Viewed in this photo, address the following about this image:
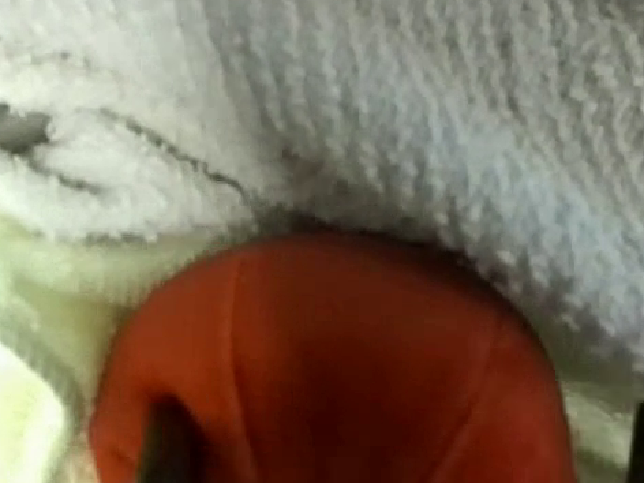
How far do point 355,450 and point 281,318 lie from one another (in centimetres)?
2.1

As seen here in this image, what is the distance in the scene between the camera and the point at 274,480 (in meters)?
0.135

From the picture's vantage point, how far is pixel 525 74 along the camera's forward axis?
0.149m

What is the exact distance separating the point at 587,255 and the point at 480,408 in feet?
0.091

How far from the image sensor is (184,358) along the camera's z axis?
0.473 ft

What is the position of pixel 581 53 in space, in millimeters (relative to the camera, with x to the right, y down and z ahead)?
(37, -27, 150)

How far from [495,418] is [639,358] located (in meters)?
0.026

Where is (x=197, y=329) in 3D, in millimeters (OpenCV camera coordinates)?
(-18, 13, 145)

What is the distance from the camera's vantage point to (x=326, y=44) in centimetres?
14.6

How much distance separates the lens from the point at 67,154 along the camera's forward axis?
0.160m

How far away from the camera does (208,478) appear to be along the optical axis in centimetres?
13.9

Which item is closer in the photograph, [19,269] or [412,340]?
[412,340]

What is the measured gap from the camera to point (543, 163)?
0.147 m

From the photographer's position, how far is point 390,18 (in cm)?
14.9

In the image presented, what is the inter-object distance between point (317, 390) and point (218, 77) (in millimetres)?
48

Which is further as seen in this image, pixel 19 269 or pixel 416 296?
pixel 19 269

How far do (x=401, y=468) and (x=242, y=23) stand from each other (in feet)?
0.220

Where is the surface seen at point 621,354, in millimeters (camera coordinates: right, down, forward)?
(43, 16, 148)

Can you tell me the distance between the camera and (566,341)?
0.495ft

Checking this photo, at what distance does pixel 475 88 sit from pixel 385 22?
0.053ft
